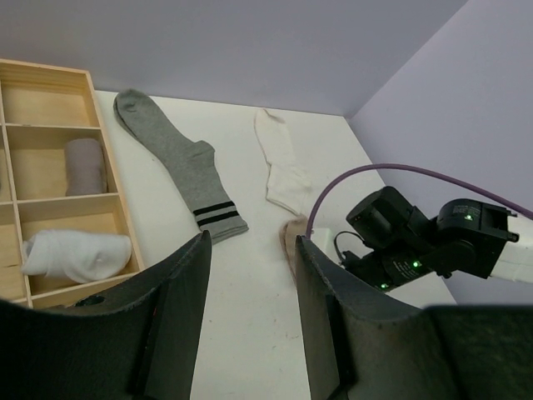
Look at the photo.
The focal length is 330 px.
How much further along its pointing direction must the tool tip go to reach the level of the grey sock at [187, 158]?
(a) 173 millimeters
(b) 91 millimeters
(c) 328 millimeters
c
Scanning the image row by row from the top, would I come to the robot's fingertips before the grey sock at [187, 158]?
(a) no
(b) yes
a
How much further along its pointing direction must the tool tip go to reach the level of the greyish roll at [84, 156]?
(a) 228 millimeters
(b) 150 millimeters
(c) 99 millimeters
a
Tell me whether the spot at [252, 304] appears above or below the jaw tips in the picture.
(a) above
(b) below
b
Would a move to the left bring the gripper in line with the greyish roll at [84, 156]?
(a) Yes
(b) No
a
